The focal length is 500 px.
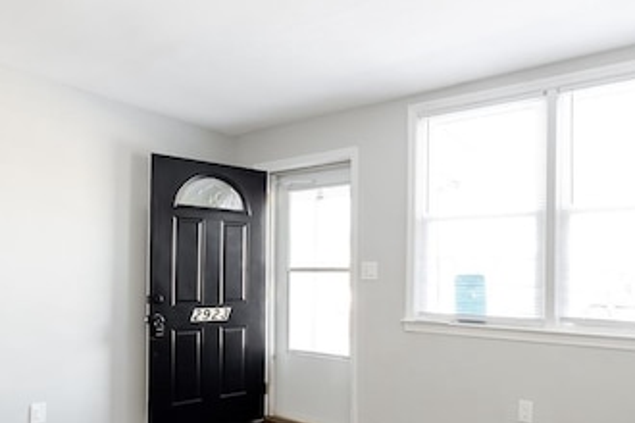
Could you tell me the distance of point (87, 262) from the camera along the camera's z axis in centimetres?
351

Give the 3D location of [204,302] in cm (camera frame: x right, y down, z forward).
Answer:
(-85, 73, 387)

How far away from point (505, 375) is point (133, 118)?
314 cm

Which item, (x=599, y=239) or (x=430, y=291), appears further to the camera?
(x=430, y=291)

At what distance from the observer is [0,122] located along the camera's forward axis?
126 inches

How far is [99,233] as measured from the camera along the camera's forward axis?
3.60 meters

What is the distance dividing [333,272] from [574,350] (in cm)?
191

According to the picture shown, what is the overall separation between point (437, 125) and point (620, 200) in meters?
1.27

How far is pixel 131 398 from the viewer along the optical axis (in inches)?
142

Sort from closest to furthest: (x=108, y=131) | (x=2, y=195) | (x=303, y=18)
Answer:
(x=303, y=18) < (x=2, y=195) < (x=108, y=131)

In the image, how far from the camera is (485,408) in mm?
2878

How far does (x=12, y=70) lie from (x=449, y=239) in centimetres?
286

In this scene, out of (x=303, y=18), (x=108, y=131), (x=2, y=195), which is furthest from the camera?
(x=108, y=131)

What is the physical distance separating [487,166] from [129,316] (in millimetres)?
2711

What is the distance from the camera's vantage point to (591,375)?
8.29 feet

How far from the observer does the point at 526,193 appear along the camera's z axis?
2.95m

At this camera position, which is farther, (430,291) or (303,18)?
(430,291)

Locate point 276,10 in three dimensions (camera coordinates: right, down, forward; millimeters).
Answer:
(-176, -905, 2501)

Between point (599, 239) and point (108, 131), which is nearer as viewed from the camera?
point (599, 239)

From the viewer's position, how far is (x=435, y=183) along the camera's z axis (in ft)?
11.1

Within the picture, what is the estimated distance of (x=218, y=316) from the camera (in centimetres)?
393

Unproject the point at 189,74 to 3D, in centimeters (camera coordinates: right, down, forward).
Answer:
(-76, -80, 328)

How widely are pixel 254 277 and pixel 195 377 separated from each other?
0.93 meters
